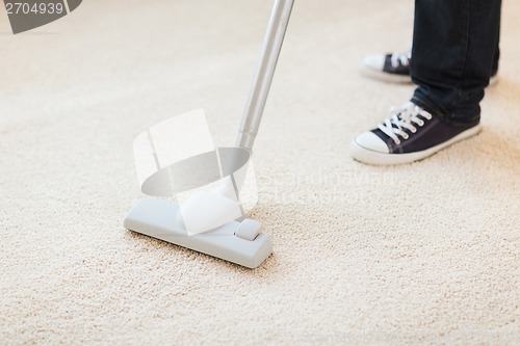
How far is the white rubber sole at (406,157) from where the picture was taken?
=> 1.72 m.
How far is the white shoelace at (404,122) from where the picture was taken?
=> 1.76 m.
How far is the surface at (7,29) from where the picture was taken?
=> 2.19 m.
